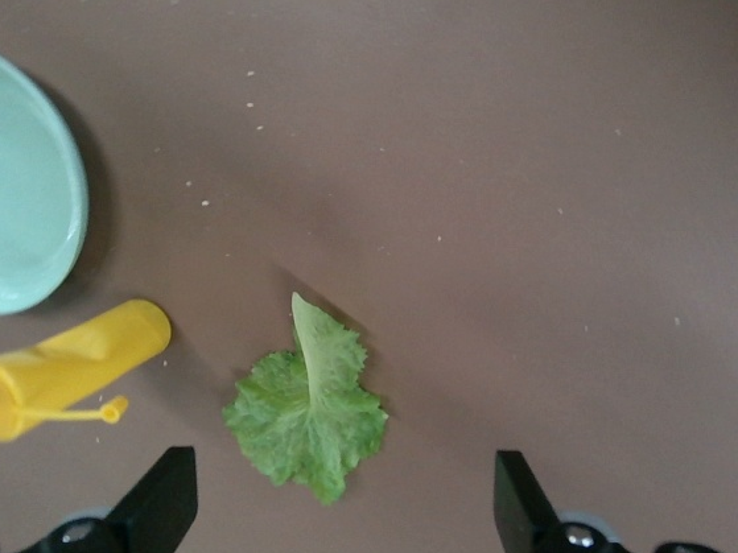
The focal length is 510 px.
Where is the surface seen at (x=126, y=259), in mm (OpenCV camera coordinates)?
(-185, -13, 393)

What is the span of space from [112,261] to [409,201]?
23.5 centimetres

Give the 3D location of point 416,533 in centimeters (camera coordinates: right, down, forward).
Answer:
(3.8, 20.3, 40.0)

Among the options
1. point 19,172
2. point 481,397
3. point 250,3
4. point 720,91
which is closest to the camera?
point 720,91

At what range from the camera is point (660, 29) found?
0.279 metres

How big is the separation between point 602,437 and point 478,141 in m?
0.219

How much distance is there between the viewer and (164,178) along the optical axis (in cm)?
36.9

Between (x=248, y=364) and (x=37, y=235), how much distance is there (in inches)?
7.55

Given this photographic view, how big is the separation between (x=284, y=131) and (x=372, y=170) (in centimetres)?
6.5

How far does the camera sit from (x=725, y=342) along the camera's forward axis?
314 mm

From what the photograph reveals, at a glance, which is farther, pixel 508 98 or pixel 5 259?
pixel 5 259

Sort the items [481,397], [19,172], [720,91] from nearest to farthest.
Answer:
[720,91]
[481,397]
[19,172]

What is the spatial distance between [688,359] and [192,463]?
0.309m

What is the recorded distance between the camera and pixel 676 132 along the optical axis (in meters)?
0.290

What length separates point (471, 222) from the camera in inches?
12.97

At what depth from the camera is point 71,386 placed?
0.289 meters

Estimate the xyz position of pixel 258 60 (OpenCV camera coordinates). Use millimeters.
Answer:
(-72, -141, 333)

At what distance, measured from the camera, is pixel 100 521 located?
11.1cm

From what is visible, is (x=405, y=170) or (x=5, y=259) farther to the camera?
(x=5, y=259)

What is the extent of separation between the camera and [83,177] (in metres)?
0.362

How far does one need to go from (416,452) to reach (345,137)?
233 mm

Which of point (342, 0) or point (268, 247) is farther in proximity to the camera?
point (268, 247)

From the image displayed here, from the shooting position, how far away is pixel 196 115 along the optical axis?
35.2 cm
